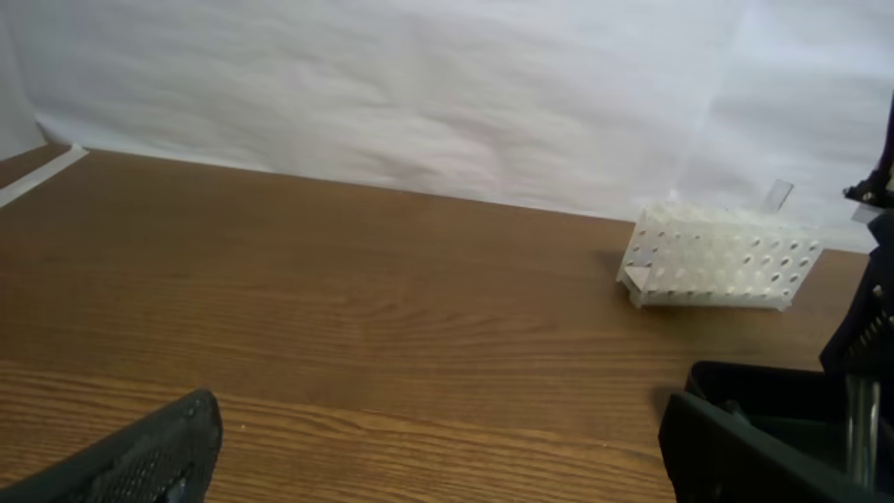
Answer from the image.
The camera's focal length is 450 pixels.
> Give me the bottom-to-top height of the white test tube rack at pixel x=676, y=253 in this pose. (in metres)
0.095
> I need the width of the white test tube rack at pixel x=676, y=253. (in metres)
0.101
